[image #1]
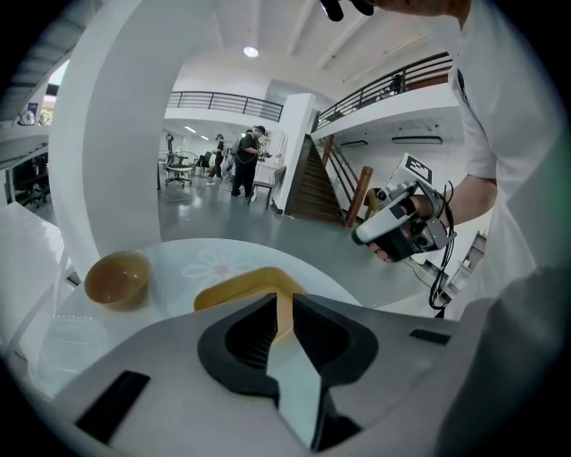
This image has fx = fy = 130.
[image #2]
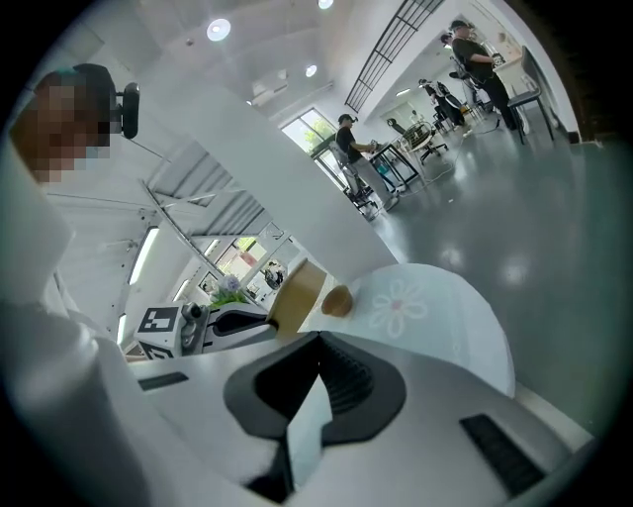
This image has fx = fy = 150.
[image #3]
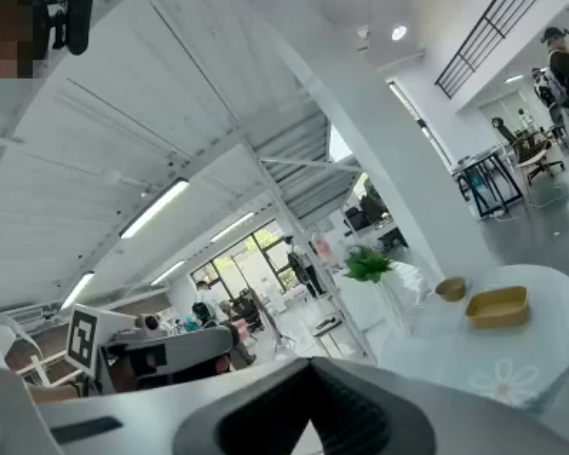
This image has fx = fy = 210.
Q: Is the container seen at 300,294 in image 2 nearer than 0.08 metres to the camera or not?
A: no
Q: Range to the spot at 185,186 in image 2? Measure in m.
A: 0.85
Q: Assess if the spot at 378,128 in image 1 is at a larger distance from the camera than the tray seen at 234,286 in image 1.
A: yes
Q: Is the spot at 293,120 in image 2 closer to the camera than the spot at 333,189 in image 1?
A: no
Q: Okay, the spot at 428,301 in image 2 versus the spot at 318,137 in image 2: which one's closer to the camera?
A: spot at 428,301 in image 2
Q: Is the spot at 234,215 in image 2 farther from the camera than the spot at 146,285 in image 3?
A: no
